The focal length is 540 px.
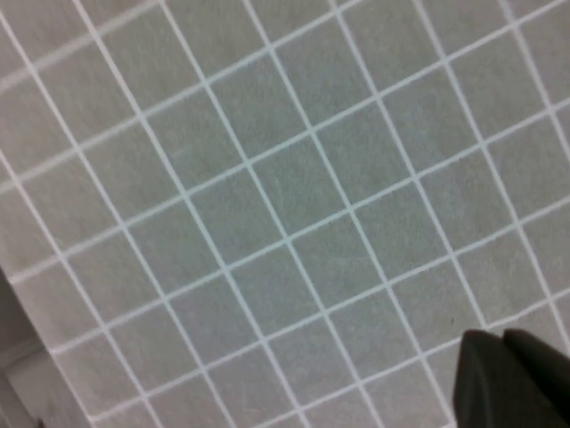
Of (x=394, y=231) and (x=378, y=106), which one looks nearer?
(x=378, y=106)

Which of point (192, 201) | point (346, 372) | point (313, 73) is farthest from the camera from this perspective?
point (346, 372)

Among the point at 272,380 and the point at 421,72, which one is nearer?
the point at 421,72

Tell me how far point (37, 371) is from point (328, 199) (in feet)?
0.755

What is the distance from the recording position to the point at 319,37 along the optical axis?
286 mm

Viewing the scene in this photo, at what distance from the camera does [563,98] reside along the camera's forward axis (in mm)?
326

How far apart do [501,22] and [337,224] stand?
0.151 meters

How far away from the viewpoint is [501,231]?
336 mm

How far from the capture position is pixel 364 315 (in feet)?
1.124

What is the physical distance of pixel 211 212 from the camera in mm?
321

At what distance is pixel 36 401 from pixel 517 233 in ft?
1.103

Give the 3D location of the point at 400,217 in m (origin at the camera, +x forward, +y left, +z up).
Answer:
(0.335, -0.073, 0.005)

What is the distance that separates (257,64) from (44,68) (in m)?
0.115

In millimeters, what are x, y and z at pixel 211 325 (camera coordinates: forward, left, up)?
(340, 45, -63)

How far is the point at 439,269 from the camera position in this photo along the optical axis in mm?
340

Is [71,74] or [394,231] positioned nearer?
[71,74]

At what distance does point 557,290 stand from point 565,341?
3.5cm

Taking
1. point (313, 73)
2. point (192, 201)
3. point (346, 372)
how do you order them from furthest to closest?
1. point (346, 372)
2. point (192, 201)
3. point (313, 73)

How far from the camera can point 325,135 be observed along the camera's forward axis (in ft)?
1.006

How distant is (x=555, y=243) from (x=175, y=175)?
0.236 m

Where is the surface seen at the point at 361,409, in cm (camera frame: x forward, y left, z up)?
(35.7, -5.1, -12.1)

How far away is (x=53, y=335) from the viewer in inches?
13.32

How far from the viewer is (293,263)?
33.2cm
